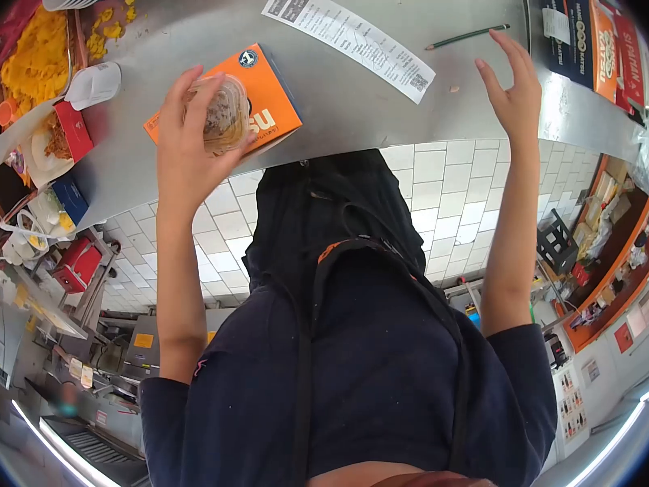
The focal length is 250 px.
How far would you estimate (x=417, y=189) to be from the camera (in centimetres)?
139.9

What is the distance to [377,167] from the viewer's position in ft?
1.712

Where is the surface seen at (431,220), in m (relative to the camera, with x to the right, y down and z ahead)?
(0.717, -0.152, 1.565)

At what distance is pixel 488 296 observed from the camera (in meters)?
0.284

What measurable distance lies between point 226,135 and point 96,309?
250.1 centimetres

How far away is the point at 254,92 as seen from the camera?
22.8 cm

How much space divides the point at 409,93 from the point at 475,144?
125.6 centimetres

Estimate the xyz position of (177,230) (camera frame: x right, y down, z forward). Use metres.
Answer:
(-0.158, -0.013, 0.236)

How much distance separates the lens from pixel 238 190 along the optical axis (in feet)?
4.366

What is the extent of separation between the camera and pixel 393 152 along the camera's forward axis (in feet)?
4.102

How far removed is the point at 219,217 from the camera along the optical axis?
1443 millimetres

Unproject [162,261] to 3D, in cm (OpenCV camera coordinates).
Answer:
(-19.4, 2.2, 25.3)

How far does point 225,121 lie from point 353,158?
1.185 ft

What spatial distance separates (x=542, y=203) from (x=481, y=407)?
7.877 feet

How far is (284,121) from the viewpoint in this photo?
252mm

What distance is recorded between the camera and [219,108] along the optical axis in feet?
0.643

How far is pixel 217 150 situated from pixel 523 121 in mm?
342
